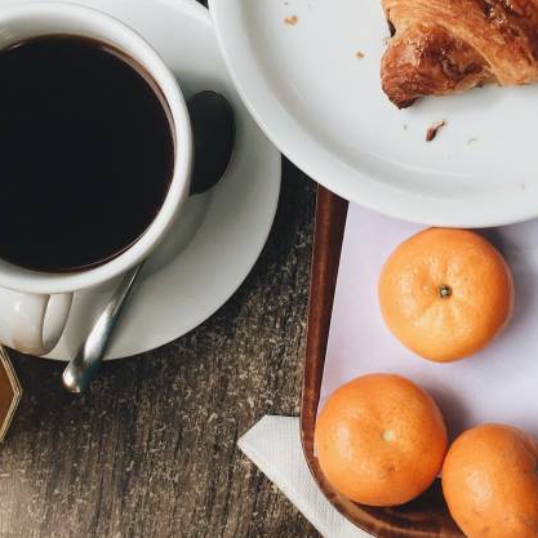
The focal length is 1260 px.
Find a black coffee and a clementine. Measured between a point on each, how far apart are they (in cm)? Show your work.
Black coffee: at (58, 154), depth ≈ 46.3 cm
Clementine: at (379, 439), depth ≈ 47.3 cm
Gap across the image ≈ 16.0 cm
Depth gap = 47.3 - 46.3 = 1.0 cm
Straight-line distance = sqrt(gap across the image^2 + depth gap^2) = sqrt(16.0^2 + 1.0^2) = 16.0 cm
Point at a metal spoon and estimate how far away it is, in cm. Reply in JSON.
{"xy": [201, 181], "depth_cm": 49.1}
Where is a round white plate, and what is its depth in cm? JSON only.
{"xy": [200, 223], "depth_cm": 50.8}
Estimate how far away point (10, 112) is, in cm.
46.1
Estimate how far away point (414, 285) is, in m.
0.476
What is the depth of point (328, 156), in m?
0.490
